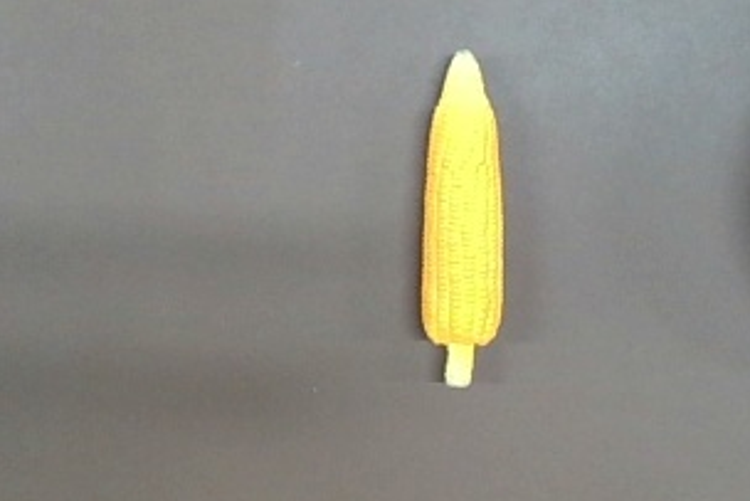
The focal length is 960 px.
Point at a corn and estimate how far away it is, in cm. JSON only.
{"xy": [465, 218], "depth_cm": 57.8}
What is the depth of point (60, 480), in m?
0.675
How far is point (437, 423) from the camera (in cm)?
64.3
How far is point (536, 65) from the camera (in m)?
0.598
